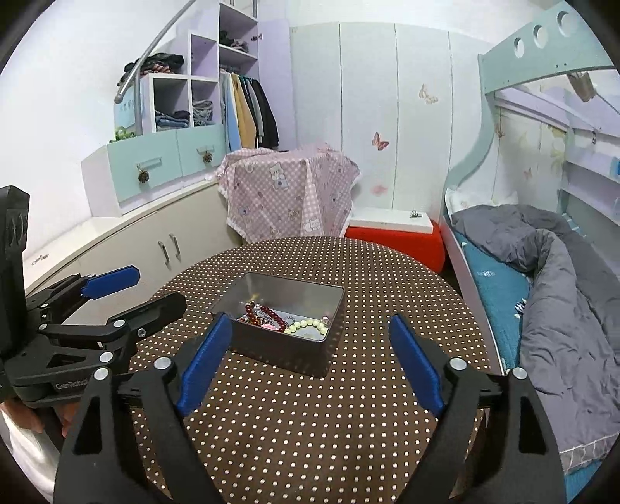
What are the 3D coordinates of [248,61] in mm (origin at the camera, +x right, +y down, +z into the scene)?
(-444, -1416, 1316)

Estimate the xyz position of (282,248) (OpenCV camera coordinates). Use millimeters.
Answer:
(-59, -9, 530)

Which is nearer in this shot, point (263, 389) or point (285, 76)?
point (263, 389)

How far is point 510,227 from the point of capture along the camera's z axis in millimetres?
957

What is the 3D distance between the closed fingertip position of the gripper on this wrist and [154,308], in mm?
90

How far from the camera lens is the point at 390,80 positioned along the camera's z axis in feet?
4.05

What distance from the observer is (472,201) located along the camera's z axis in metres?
1.33

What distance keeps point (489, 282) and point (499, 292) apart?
0.07 meters

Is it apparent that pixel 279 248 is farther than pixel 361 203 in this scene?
No

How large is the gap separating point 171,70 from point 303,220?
101.5cm

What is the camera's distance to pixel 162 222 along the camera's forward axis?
2.643 ft

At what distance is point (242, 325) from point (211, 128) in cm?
119.7

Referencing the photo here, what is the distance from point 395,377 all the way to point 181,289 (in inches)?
15.17

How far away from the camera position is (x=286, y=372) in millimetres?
254

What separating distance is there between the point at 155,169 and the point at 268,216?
593 mm

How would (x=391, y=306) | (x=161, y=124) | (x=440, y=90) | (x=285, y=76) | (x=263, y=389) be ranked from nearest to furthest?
(x=263, y=389) → (x=391, y=306) → (x=161, y=124) → (x=440, y=90) → (x=285, y=76)

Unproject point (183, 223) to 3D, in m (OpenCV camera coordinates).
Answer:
(-0.535, -0.125, 0.915)

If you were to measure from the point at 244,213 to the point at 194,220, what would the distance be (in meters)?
0.30

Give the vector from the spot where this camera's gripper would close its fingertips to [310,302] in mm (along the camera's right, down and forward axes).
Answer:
(1, 30, 187)

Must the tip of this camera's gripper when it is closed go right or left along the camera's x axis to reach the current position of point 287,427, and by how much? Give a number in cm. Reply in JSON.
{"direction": "left", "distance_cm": 2.2}

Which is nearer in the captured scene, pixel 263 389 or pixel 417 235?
pixel 263 389

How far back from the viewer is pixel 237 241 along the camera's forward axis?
52.29 inches

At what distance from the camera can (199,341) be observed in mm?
85

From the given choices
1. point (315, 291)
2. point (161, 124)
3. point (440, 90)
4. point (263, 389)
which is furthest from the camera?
point (440, 90)

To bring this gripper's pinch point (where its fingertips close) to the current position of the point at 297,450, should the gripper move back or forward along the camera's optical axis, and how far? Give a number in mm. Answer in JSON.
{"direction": "forward", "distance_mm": 39}

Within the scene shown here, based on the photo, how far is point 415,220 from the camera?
145.4 cm

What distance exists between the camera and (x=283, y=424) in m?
0.20
